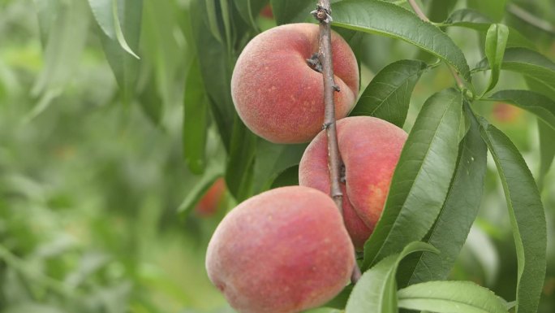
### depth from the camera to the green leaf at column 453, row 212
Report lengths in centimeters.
~62.7 centimeters.

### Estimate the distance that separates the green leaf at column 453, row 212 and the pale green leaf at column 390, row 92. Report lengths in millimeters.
~85 millimeters.

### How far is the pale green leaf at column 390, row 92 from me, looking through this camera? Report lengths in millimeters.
~668 millimeters.

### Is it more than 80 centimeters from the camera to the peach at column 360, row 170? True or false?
False.

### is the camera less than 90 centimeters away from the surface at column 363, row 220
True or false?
True.

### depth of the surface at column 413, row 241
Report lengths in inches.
~22.7 inches.

